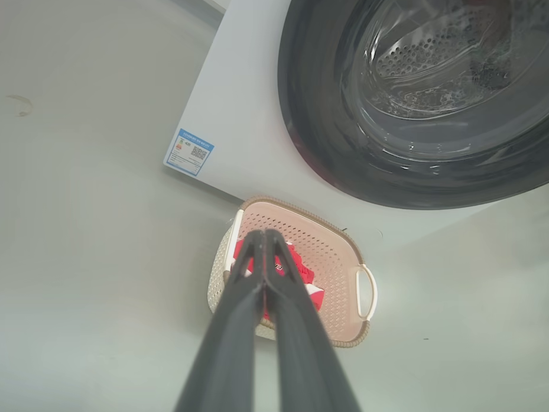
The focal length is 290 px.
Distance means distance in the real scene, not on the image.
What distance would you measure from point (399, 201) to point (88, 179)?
60.4 centimetres

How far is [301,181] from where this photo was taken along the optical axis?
2.022ft

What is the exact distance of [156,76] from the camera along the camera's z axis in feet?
2.64

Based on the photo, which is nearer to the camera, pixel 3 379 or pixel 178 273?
pixel 3 379

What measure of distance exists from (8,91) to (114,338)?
535 mm

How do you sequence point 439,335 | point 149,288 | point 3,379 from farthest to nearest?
point 439,335
point 149,288
point 3,379

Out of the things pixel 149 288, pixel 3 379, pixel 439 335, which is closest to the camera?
pixel 3 379

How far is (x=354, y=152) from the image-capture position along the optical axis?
0.50m

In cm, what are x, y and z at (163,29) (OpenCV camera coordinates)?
(-35.5, -56.7, 93.4)

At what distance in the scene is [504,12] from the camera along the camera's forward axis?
1.181ft

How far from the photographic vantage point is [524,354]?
110.0cm

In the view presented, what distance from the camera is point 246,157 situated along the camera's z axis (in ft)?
1.91

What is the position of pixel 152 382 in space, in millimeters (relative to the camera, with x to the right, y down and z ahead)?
(-197, 288, 452)

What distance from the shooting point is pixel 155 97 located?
0.76m

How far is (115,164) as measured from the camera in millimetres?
609

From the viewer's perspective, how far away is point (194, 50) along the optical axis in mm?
960

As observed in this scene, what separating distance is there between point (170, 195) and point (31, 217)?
0.25m

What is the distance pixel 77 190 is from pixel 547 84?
0.78 metres

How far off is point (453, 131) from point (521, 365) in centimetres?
112.3

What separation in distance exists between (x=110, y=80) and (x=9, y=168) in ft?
1.10

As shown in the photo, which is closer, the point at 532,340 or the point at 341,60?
the point at 341,60

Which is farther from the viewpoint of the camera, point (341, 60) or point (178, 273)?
point (178, 273)

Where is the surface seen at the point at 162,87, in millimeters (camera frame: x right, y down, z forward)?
(-304, -324, 795)
